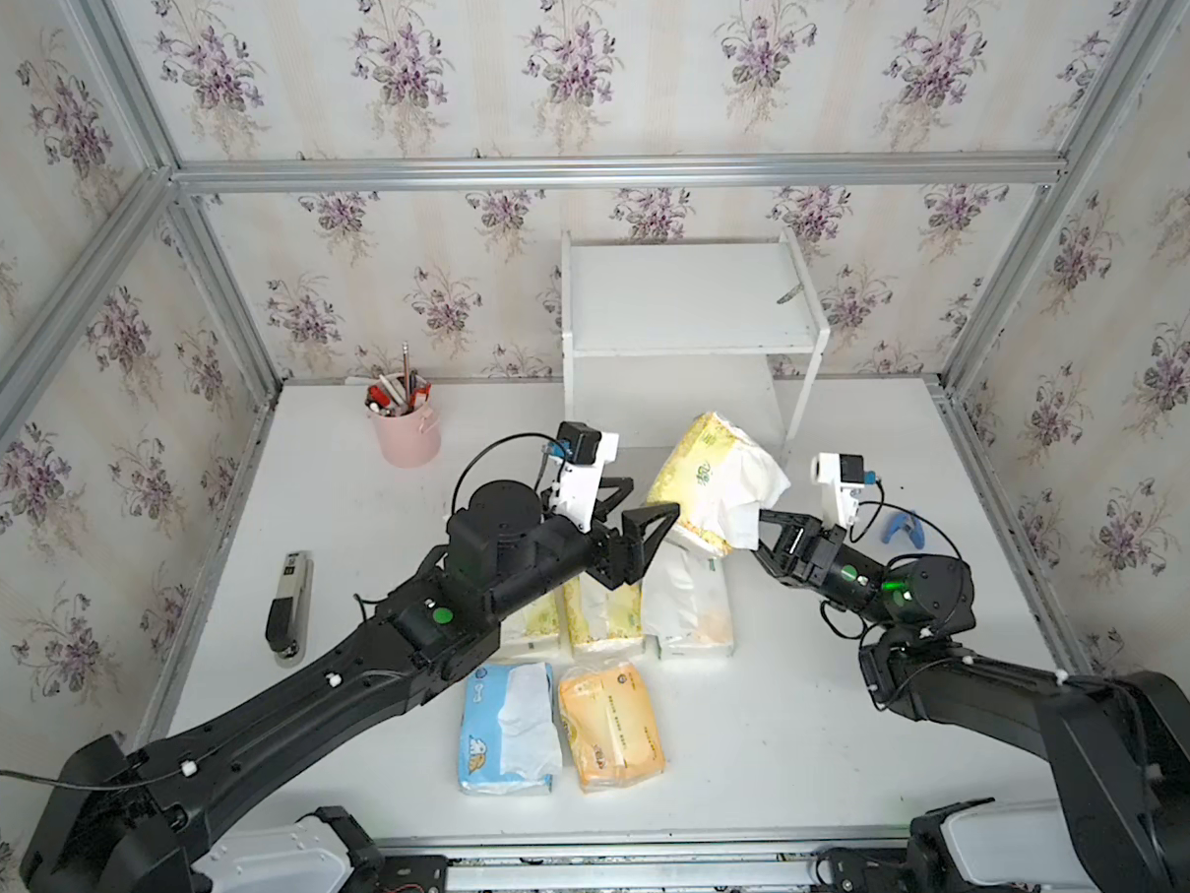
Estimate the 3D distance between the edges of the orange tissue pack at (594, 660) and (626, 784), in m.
0.14
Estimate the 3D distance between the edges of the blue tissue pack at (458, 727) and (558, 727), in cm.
11.4
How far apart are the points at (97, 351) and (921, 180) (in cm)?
109.5
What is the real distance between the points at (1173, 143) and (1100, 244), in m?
0.16
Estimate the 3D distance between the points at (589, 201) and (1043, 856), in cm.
88.7
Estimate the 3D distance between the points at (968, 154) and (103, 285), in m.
1.09
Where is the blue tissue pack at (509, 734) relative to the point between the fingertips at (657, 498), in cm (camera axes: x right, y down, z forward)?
-15.5, 26.8, 8.9
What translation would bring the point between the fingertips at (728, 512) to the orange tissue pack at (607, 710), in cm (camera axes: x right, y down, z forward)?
-12.0, 24.1, 11.1
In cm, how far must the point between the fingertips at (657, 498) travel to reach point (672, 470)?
3.2
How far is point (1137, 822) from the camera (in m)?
0.43
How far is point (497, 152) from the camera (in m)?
0.97
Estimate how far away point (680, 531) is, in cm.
70.2
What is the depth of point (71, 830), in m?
0.41
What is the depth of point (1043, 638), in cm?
95.5
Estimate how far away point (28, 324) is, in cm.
72.9
